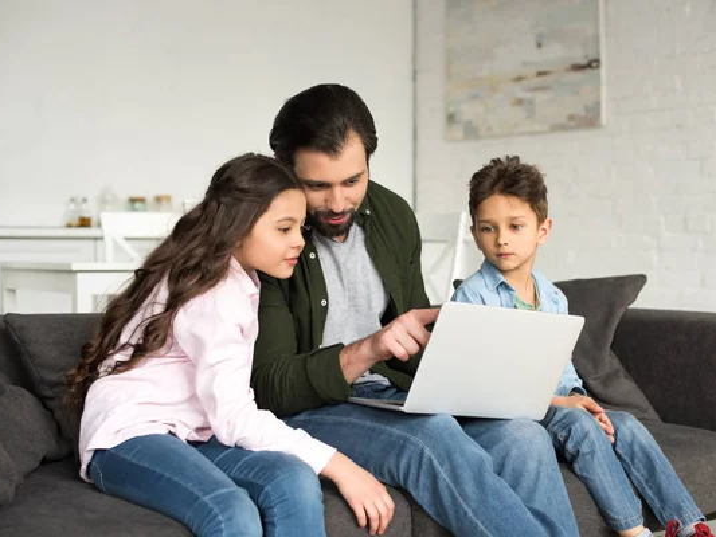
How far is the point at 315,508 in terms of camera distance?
5.42ft

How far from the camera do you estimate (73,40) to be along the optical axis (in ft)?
17.3

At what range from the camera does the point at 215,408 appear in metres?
1.75

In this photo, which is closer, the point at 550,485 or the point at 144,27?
the point at 550,485

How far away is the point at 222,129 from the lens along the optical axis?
5.81 meters

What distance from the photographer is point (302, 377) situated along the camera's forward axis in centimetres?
195

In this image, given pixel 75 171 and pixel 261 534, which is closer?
pixel 261 534

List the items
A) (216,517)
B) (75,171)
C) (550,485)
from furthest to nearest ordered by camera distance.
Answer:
(75,171)
(550,485)
(216,517)

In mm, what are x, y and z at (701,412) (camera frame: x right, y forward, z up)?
(840, 2542, -353)

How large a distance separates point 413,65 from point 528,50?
1.01 m

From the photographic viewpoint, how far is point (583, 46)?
5.40 meters

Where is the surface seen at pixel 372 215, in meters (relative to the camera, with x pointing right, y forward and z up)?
(0.03, 2.26, 0.11)

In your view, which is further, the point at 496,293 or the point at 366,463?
the point at 496,293

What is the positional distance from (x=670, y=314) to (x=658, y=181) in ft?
8.07

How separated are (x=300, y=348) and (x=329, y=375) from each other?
8.7 inches

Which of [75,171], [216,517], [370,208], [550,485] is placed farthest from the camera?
[75,171]

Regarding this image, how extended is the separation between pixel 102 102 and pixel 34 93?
36 centimetres

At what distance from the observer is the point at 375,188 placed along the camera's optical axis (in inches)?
91.7

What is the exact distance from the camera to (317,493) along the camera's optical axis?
1678 mm

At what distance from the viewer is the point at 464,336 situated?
5.75ft

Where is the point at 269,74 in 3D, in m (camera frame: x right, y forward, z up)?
(-0.51, 6.00, 1.11)

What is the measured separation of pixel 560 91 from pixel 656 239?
101 cm

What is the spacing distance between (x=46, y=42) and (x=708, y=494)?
4.03 meters
